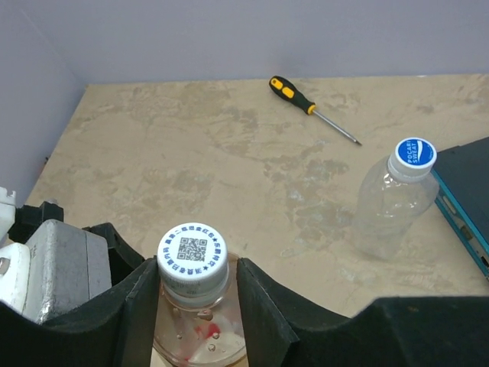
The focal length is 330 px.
Query: Advising a photographer using on-camera flash on two matching objects: which risks being overexposed, the white cap at (191,252) or the bottle at (398,191)?
A. the bottle
B. the white cap
Result: B
Query: In a camera coordinate system whose z axis points into the scene, would the white cap at (191,252) sit at a higher z than the bottle at (398,191)?
A. no
B. yes
Result: A
Query: Starting above the white cap at (191,252), does the gripper need to move right in the image to reach the bottle at (398,191)?
A. no
B. yes
Result: B
Query: In this photo, which way should my eyes move to go from the bottle at (398,191) to the white cap at (191,252), right or left?
A. right
B. left
Result: B
